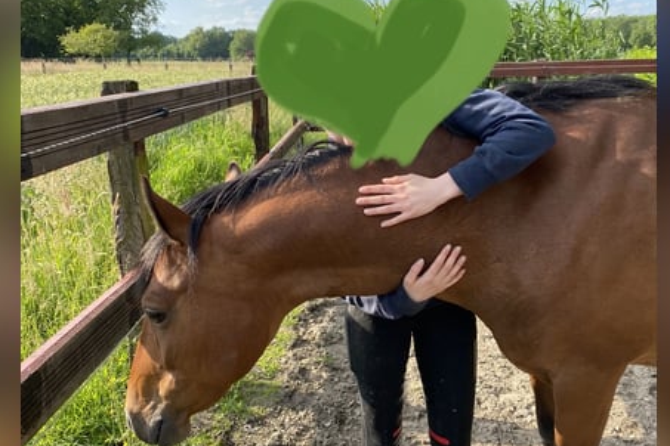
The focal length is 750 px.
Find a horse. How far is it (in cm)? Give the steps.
Position in the image: (512, 281)
Edge pixels: (144, 294), (654, 272)
Apparent span = √((654 - 144)² + (294 - 272)²) = 510 px
Actual span ≈ 113.9 cm
Distance from the camera = focal length × actual span / apparent span = 750 × 113.9 / 510 = 167.5 cm
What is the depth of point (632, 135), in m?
1.685
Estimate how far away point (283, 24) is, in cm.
113.0
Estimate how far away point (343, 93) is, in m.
1.200
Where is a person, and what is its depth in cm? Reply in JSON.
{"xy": [431, 352], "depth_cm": 194.6}
